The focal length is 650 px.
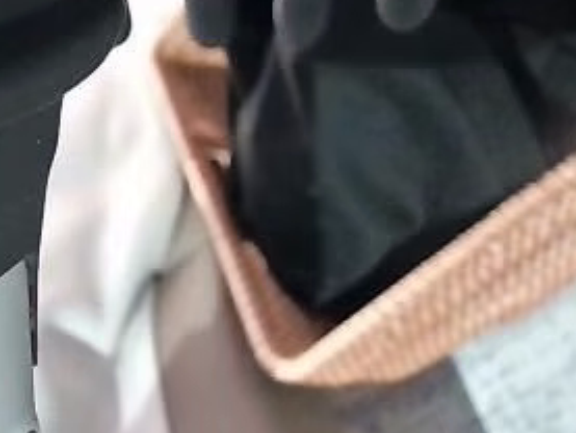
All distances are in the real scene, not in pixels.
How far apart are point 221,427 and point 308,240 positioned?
122 mm

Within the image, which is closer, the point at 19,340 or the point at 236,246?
the point at 19,340

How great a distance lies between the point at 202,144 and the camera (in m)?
0.443

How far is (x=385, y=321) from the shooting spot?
1.051 ft

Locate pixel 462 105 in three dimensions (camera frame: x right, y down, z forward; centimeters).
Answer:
(7.6, -4.9, 29.8)

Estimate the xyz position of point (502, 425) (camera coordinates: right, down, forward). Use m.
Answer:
(0.156, 0.153, 0.513)

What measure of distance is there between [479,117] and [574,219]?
0.061m

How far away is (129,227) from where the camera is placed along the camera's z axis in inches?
16.69

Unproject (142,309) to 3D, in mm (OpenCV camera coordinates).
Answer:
(-95, 61, 423)

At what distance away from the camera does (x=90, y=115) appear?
0.453 metres

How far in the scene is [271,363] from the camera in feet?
1.119

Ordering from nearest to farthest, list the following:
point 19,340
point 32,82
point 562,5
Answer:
point 32,82
point 19,340
point 562,5

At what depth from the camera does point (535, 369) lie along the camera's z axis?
1.667 ft

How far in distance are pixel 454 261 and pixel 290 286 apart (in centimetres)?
11.4

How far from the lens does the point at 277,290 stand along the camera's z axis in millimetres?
388

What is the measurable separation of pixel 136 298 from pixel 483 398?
0.279 metres

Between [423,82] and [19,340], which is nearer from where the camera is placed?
[19,340]

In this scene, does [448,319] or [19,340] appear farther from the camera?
[448,319]

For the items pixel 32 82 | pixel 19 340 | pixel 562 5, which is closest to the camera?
pixel 32 82

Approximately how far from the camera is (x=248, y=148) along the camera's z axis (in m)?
0.353

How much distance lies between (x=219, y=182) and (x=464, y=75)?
0.584 ft

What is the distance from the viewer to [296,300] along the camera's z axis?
38.7cm

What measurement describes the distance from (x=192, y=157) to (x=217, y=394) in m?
0.150
